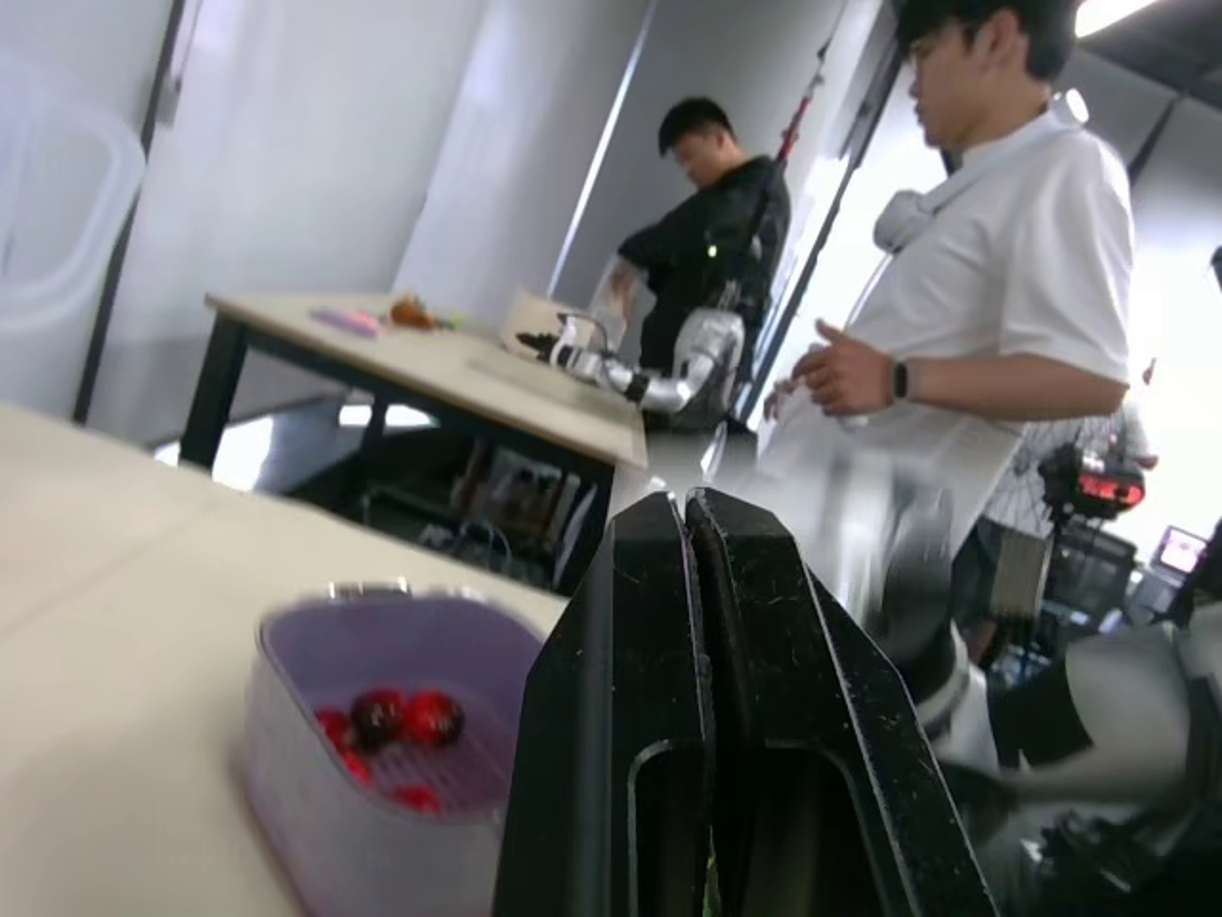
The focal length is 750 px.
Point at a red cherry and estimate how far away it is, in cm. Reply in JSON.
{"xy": [434, 717], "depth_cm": 38.8}
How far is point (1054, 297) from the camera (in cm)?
87.5
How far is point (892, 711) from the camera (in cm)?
6.3
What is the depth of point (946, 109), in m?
0.969
